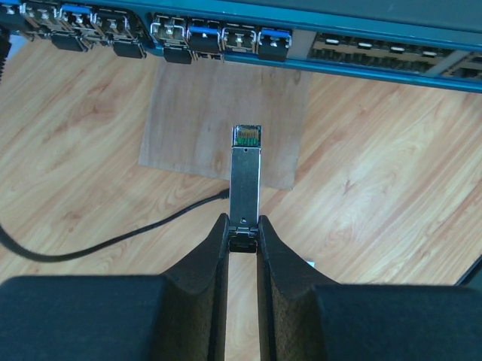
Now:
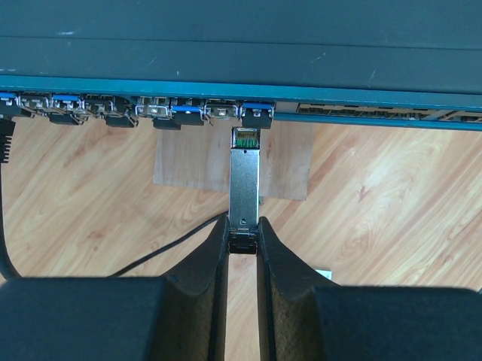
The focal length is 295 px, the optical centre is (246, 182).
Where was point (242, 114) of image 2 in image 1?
[260, 42]
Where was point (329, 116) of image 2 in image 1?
[338, 66]
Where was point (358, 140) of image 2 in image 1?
[345, 134]
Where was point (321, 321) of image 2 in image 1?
on the gripper
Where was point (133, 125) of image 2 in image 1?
[142, 56]
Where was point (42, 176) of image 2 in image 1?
[18, 151]
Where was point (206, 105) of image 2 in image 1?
[224, 28]
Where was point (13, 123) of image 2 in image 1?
[9, 45]
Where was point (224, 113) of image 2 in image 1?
[241, 39]
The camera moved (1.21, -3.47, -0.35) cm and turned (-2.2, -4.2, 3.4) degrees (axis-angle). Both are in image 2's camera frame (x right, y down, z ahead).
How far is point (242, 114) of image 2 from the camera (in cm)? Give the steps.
Match in image 1: (260, 42)
Lens distortion: small
Corrected for the turn = (260, 42) rotated by (2.2, 4.2, -3.4) degrees = (273, 26)
Parallax in y = 26 - 114 = -88 px
Pixels from centre = 26 - 182 = -156 px
Depth = (focal length · move down - pixels from centre · move ahead) / parallax = (295 · (-3.47) - (-156) · (-0.35)) / (-88) = (-1023.65 - 54.6) / (-88) = -1078.25 / (-88) = 12.3 cm
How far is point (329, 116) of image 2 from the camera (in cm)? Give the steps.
Match in image 1: (338, 66)
Lens distortion: small
Corrected for the turn = (338, 66) rotated by (2.2, 4.2, -3.4) degrees = (356, 43)
Parallax in y = 43 - 116 = -73 px
Pixels from centre = 43 - 182 = -139 px
Depth = (focal length · move down - pixels from centre · move ahead) / parallax = (295 · (-3.47) - (-139) · (-0.35)) / (-73) = (-1023.65 - 48.65) / (-73) = -1072.3 / (-73) = 14.7 cm
